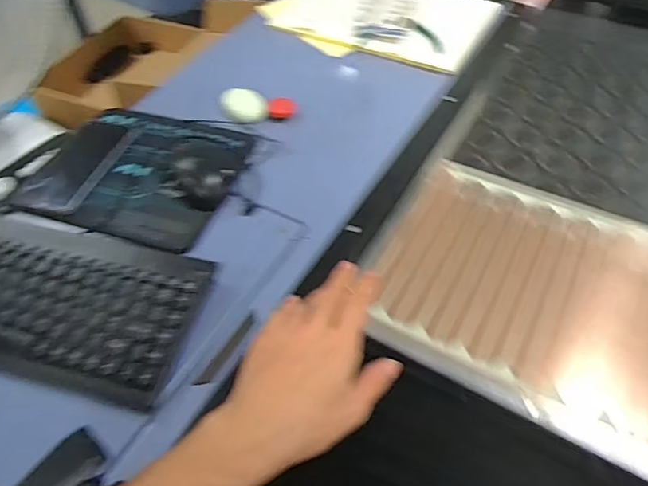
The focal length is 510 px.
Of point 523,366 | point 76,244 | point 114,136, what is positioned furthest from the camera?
point 114,136

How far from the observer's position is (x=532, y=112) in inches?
26.68

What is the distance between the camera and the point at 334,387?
0.348m

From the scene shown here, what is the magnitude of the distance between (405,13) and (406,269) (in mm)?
509

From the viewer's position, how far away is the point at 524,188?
586mm

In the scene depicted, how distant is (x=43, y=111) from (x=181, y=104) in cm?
51.1

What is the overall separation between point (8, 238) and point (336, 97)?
45.7 centimetres

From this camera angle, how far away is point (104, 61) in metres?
1.313

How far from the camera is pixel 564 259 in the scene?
1.721ft

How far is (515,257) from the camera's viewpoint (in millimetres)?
525

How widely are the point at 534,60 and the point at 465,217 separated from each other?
35.3cm

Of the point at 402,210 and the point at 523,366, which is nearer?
the point at 523,366

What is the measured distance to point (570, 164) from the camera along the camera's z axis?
0.613 metres

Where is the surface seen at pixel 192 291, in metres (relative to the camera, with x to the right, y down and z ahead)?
(-0.124, 0.045, 0.473)

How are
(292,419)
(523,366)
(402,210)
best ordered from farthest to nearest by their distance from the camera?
(402,210), (523,366), (292,419)

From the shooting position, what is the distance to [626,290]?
498mm

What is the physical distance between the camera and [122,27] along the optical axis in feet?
4.458

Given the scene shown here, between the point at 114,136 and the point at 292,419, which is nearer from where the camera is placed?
the point at 292,419

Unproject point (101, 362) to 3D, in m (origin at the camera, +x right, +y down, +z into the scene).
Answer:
(-0.188, 0.101, 0.422)

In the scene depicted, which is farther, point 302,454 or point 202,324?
point 202,324

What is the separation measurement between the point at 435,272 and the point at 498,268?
6.4 cm

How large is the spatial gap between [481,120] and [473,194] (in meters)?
0.137

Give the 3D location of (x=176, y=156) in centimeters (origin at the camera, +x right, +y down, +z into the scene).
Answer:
(-17.4, -10.2, 59.0)
